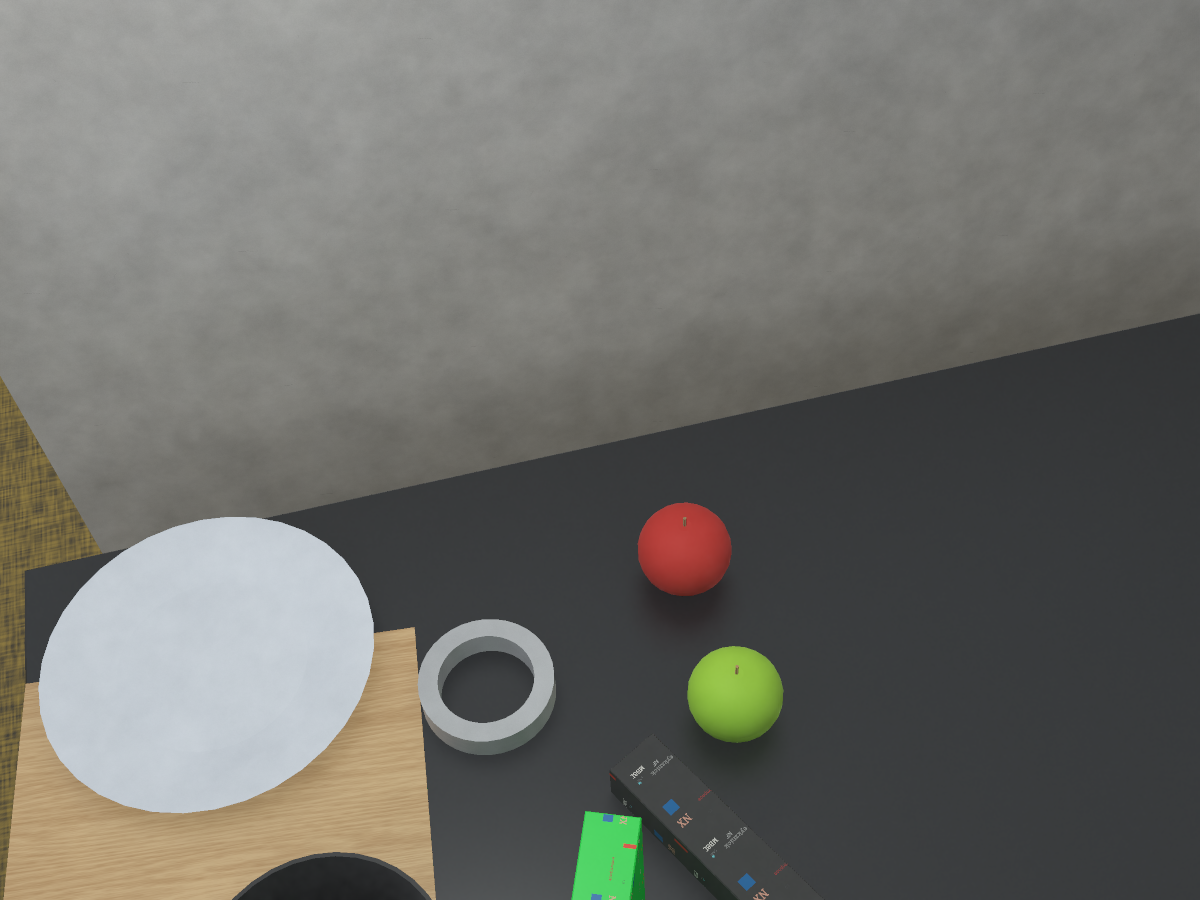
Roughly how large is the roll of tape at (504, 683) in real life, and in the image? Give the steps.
Actual size ~ 10.5 cm
Endpoints: (420, 698), (554, 675)
Size in the image = sqrt((554 - 420)**2 + (698 - 675)**2) = 136 px
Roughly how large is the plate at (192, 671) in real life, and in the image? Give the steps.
Actual size ~ 26.6 cm
Endpoints: (50, 742), (361, 587)
Size in the image = sqrt((361 - 50)**2 + (742 - 587)**2) = 347 px
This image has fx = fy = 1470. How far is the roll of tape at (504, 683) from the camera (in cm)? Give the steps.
Depth = focal length * actual size / size in the image = 1470 * 10.5 / 136 = 113.5 cm
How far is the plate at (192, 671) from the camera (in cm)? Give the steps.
Depth = focal length * actual size / size in the image = 1470 * 26.6 / 347 = 112.7 cm
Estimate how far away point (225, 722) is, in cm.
115.5
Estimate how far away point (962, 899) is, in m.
1.052
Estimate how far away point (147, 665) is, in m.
1.189
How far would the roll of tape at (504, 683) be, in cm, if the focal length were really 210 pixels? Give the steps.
Depth = focal length * actual size / size in the image = 210 * 10.5 / 136 = 16.2 cm
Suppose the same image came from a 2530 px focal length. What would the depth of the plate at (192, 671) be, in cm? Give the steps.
Depth = focal length * actual size / size in the image = 2530 * 26.6 / 347 = 193.9 cm
